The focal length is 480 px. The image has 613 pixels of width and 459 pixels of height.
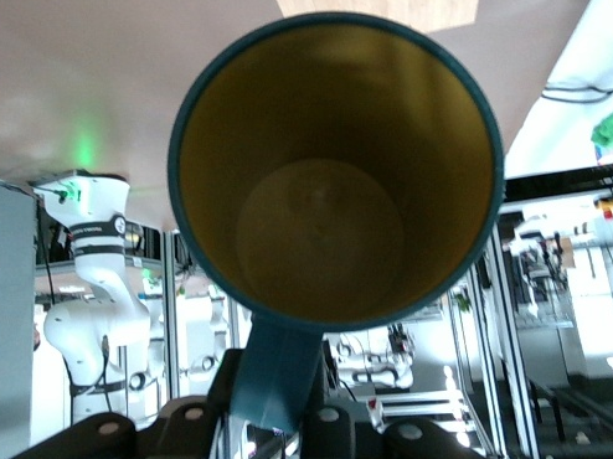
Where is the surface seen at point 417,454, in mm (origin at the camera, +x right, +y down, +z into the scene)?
(24, 48, 104)

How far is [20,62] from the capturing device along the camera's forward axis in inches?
25.15

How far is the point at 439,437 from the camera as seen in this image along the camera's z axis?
0.110m

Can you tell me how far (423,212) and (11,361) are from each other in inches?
78.86

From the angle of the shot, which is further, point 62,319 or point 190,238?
point 62,319

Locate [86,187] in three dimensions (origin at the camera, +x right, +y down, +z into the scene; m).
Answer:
(-0.510, -0.097, 1.102)

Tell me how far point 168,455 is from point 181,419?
0.019 meters

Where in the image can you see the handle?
[274,375]

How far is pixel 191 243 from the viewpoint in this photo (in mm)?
117

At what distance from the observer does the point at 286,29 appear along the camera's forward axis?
0.126m

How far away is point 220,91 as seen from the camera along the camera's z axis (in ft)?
0.441

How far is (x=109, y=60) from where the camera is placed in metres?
0.655

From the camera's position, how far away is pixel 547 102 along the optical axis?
96.8 centimetres

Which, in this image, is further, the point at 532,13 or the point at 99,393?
the point at 99,393

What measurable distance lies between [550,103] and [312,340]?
102.0cm

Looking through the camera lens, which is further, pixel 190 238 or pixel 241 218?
pixel 241 218

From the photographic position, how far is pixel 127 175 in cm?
115.1
